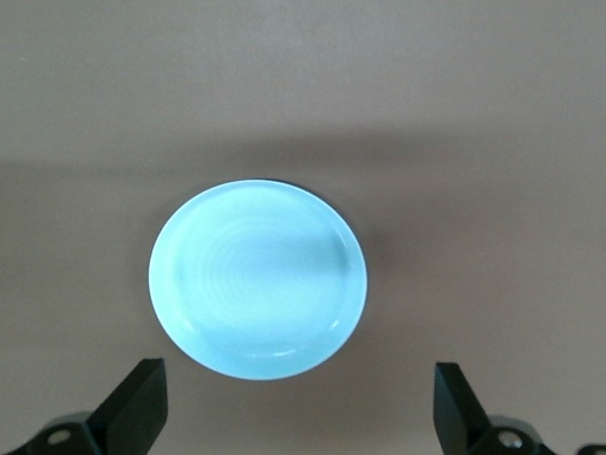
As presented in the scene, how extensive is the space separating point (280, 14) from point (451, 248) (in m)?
0.24

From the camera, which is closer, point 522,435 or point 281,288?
point 522,435

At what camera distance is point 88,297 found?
0.43 metres

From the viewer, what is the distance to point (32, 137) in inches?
15.17

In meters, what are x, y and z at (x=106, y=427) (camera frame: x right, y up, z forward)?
(-0.048, -0.049, 0.118)

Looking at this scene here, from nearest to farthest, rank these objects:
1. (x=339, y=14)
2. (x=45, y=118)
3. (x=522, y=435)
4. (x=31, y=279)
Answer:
(x=522, y=435) < (x=339, y=14) < (x=45, y=118) < (x=31, y=279)

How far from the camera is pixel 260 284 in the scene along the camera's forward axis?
0.41 m

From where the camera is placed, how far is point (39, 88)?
373 millimetres

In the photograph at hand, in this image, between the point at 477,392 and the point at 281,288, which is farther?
the point at 477,392

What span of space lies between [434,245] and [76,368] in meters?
0.35

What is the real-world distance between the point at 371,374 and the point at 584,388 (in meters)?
0.21

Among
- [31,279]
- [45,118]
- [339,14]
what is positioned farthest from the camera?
[31,279]

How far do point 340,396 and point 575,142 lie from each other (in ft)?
1.04

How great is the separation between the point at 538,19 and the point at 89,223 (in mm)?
410

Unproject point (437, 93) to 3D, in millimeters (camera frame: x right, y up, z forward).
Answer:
(110, 109, 363)

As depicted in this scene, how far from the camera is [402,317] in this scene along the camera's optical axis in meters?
0.42

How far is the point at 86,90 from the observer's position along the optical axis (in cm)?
37.3

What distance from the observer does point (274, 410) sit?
0.46m

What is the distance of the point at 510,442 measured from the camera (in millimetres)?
102

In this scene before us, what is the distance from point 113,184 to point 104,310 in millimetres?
118

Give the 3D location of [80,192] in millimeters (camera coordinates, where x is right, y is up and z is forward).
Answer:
(-187, 30, 398)

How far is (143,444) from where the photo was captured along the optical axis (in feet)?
0.46
